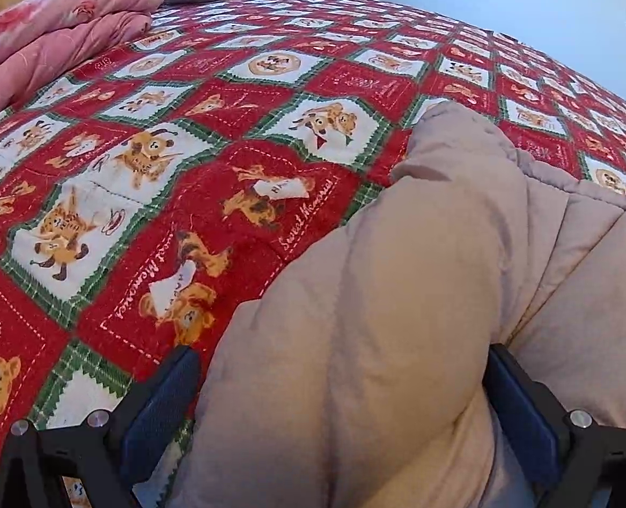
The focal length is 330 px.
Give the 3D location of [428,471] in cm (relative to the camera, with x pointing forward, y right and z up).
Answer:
(7.2, 3.1, -6.0)

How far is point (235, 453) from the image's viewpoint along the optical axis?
74mm

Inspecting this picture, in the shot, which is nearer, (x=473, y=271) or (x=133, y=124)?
(x=473, y=271)

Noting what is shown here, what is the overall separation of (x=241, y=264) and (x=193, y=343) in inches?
1.66

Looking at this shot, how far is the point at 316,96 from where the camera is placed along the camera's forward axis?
0.265 meters

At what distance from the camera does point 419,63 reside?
358mm

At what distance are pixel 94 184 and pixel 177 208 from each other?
71 mm

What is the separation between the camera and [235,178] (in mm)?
183

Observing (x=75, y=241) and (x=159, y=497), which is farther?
(x=75, y=241)

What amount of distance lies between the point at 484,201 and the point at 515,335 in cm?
5.3

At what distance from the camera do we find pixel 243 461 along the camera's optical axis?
0.073m

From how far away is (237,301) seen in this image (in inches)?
5.33

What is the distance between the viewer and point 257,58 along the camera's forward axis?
32.0 cm

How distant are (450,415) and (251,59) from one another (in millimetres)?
371

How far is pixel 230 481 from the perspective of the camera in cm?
7.1

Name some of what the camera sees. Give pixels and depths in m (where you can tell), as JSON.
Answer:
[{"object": "beige quilted puffer jacket", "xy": [442, 311], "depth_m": 0.087}, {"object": "folded pink quilt", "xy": [27, 53]}, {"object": "red patchwork bedspread", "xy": [147, 204], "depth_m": 0.167}]

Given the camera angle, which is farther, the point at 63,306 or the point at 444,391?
the point at 63,306

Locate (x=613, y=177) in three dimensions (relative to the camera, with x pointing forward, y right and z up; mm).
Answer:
(240, 324, 85)
